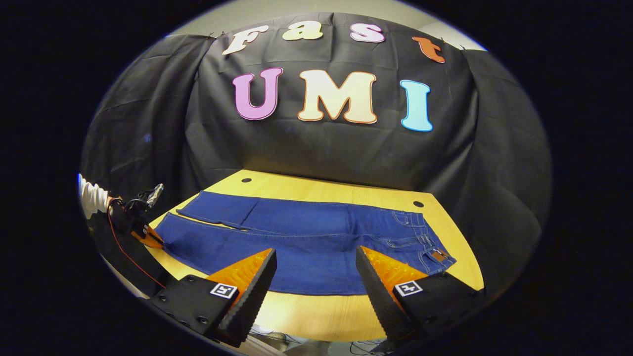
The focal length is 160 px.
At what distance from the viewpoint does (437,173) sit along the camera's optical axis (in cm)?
63.8

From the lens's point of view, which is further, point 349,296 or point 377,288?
point 349,296

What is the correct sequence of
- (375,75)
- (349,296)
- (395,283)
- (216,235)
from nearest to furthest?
1. (395,283)
2. (349,296)
3. (216,235)
4. (375,75)

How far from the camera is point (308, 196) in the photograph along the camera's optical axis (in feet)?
2.05

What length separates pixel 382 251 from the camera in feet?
1.12

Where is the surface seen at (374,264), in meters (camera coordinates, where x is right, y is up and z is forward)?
(0.046, -0.077, 0.107)

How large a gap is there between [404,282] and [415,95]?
767 mm

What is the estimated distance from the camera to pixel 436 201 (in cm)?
58.3

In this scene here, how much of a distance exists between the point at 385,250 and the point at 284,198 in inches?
16.28

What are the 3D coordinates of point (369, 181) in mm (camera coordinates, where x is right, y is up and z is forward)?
(247, 1, 733)

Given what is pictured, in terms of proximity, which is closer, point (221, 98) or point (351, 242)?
point (351, 242)

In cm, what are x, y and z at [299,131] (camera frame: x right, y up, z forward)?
(-8.2, 25.6, 67.0)

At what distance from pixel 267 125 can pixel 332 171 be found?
39.1 centimetres

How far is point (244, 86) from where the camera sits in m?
0.58

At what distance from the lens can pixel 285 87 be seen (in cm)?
57.8

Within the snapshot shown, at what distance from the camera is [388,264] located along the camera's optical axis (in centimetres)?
10.4

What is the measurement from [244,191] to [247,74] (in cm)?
64.6

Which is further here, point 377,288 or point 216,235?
point 216,235

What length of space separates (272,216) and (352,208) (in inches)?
10.81

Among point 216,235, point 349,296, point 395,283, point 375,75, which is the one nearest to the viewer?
point 395,283

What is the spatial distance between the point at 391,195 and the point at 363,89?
53.8cm

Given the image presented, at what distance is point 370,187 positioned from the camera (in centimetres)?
72.5

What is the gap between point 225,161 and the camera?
2.563 ft
